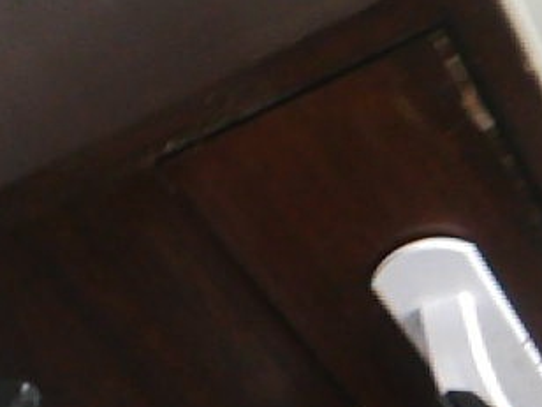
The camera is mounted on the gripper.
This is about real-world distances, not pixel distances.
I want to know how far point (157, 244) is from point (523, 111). ~10.1 centimeters.
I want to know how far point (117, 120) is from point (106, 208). ~2.5 centimeters.
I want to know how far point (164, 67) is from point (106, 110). ~1.9 centimeters.
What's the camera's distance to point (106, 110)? ~22.9 centimeters.
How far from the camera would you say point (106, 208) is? ~23.0 centimeters.
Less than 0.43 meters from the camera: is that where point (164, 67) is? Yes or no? Yes.
